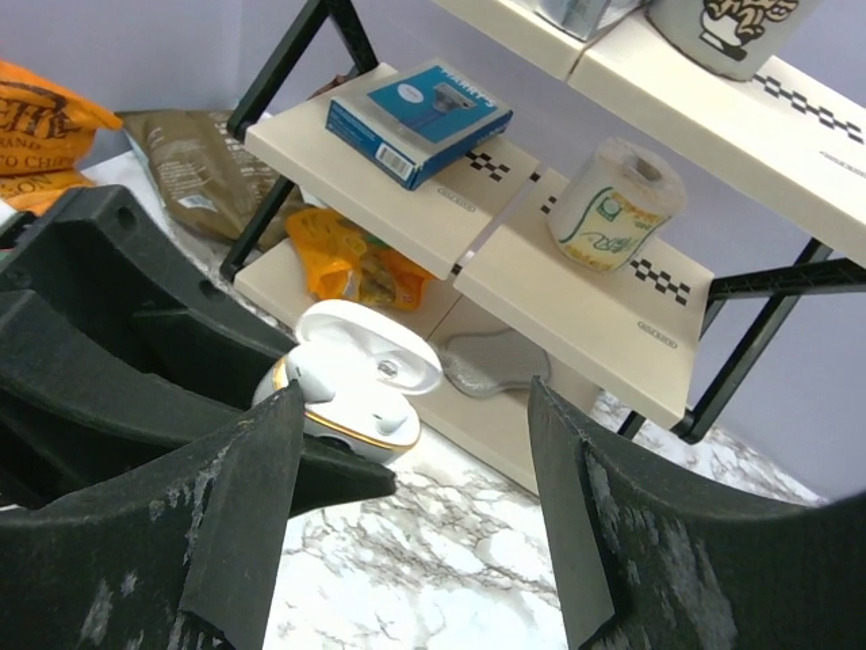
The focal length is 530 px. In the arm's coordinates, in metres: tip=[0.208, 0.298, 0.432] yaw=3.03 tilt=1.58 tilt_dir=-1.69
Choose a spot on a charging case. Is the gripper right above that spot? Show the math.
Charging case: pixel (403, 364)
Spot straight below the gripper: (388, 446)
Gap right in the image: about 0.003 m
Gap up in the image: about 0.029 m
Image right, in the arm's axes = (cos(yaw), sin(yaw)) = (cos(3.03), sin(3.03)) = (-0.994, 0.111)
Image up, in the arm's axes = (-sin(yaw), cos(yaw)) = (-0.111, -0.994)
Move = gap right * image right + gap up * image up = 0.003 * (-0.994, 0.111) + 0.029 * (-0.111, -0.994) = (-0.006, -0.028) m
New position = tip + move = (0.208, 0.298) + (-0.006, -0.028) = (0.202, 0.270) m
Length of the move = sqrt((-0.006)^2 + (-0.028)^2) = 0.029 m
Lined up (within 0.02 m)? 0.029 >= 0.02, so no
